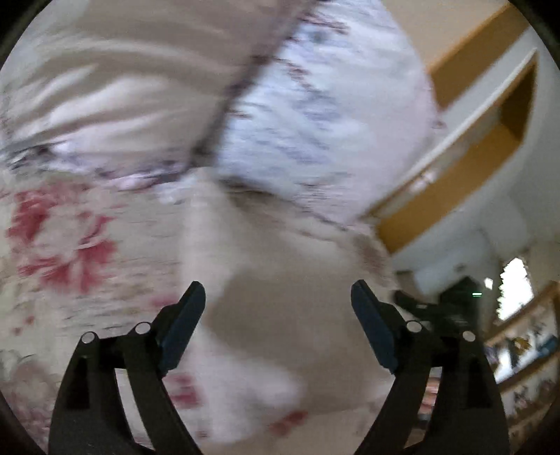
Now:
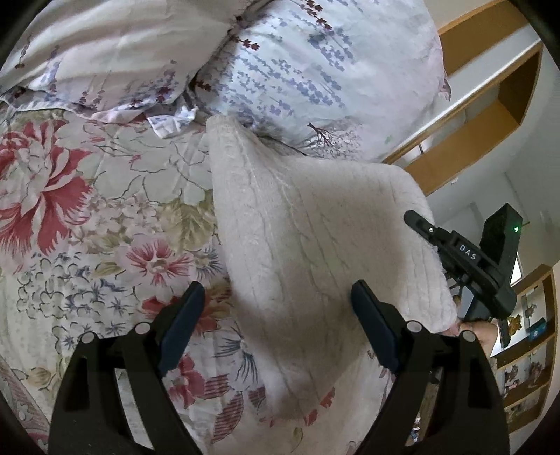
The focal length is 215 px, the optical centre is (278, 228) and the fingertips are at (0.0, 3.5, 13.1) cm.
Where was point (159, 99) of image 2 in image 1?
[167, 170]
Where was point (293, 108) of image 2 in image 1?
[285, 169]
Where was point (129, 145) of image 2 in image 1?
[144, 212]
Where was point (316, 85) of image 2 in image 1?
[305, 148]
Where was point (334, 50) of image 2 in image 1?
[321, 113]
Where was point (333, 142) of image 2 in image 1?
[325, 195]
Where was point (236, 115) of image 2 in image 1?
[234, 179]
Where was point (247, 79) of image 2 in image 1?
[242, 147]
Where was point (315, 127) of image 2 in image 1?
[307, 184]
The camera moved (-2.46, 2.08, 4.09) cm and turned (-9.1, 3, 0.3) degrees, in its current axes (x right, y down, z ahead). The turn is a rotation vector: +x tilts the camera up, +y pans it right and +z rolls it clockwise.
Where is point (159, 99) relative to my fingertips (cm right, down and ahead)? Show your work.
In image 1: (167, 170)
Lens distortion: too large to triangulate
Depth by eye ≈ 14.4 cm
Right of the camera ≈ -10.6 cm
Down from the camera ≈ -11.5 cm
From the fingertips = (right, down, depth) - fingertips = (-10.6, -11.5, 14.4) - (0.0, 3.5, 13.1) = (-10.6, -15.0, 1.3) cm
Is that point where the fingertips would close? no
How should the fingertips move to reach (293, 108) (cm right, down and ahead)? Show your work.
In image 1: (285, 169)
Lens distortion: too large to triangulate
Depth by eye ≈ 23.3 cm
Right of the camera ≈ 1.8 cm
Down from the camera ≈ -14.7 cm
From the fingertips = (right, down, depth) - fingertips = (1.8, -14.7, 23.3) - (0.0, 3.5, 13.1) = (1.8, -18.2, 10.2) cm
Is that point where the fingertips would close? no
